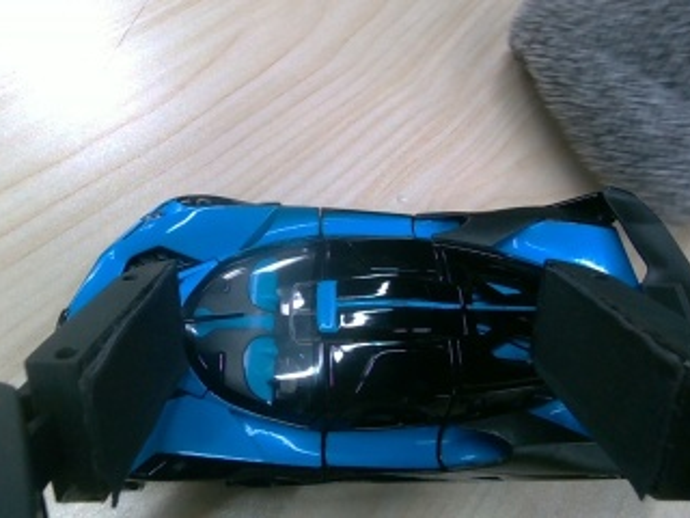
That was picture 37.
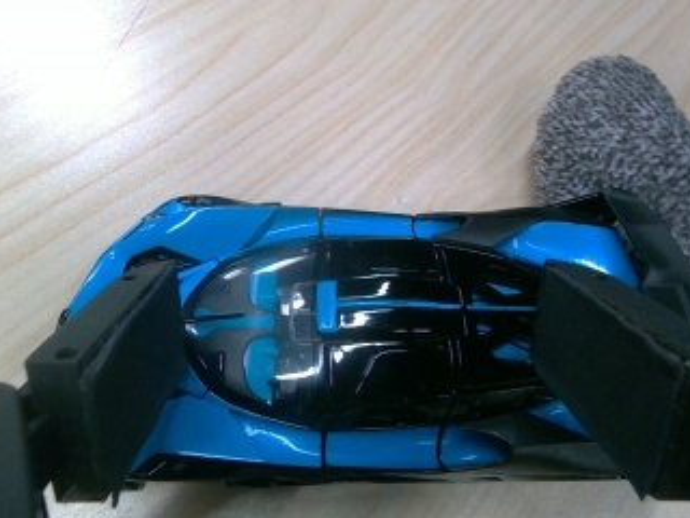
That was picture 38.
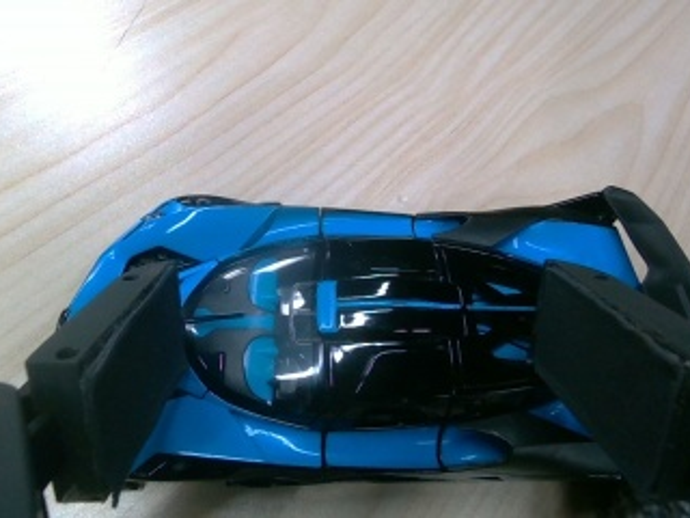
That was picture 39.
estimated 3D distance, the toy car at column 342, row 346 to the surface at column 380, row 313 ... 10 mm
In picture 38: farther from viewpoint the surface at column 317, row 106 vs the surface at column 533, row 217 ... The surface at column 317, row 106
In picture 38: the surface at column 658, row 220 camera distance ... 111 mm
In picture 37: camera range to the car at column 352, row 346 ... 95 mm
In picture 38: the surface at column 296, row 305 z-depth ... 101 mm
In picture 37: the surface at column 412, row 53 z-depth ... 193 mm
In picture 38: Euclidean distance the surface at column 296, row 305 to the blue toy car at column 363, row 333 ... 16 mm
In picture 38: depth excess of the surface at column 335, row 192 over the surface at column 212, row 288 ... 47 mm
